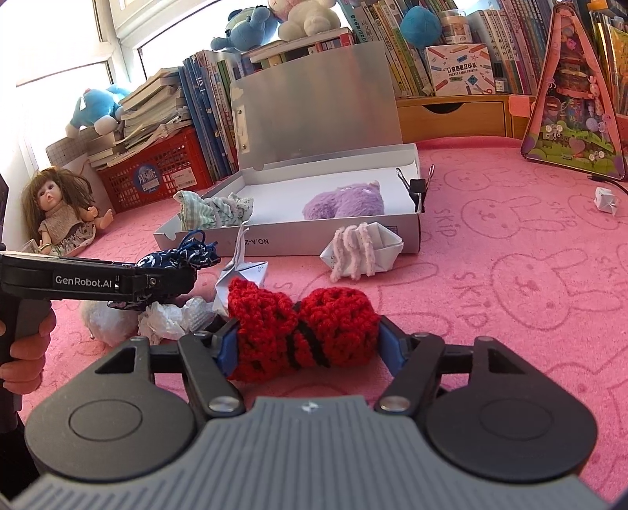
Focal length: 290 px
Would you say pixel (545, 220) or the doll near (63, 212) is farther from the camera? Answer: the doll near (63, 212)
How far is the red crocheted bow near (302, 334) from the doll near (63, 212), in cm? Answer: roughly 68.2 centimeters
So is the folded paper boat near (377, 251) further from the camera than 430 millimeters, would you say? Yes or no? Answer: no
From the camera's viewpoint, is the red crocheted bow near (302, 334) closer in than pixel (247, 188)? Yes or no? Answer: yes
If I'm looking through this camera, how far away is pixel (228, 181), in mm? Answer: roughly 462 millimeters
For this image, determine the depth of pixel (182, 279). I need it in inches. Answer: roughly 7.6 inches
